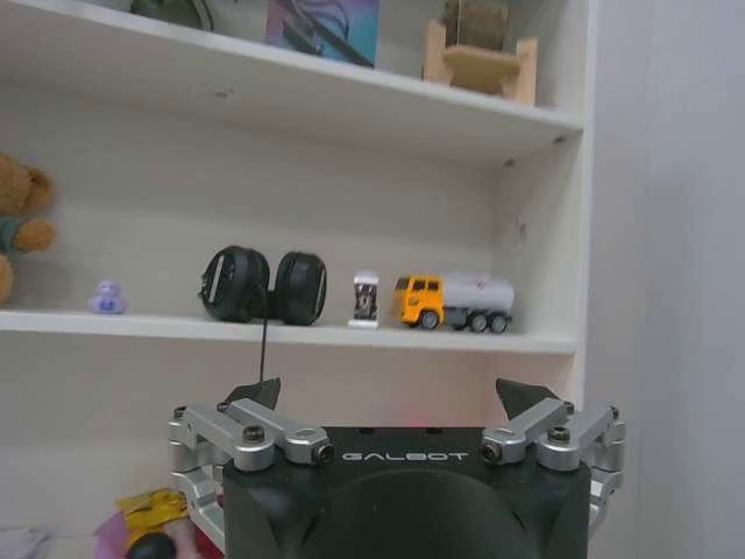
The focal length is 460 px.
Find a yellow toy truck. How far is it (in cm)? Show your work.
Pixel: (461, 302)
Edge pixels: (395, 298), (511, 306)
Apparent span = sqrt((511 - 395)**2 + (306 - 298)**2) = 116 px
Real span ~ 19.9 cm
Distance = focal length * real span / apparent span = 460 * 19.9 / 116 = 78.9 cm
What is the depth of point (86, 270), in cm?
69.8
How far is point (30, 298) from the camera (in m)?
0.674
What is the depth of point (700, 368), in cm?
92.0
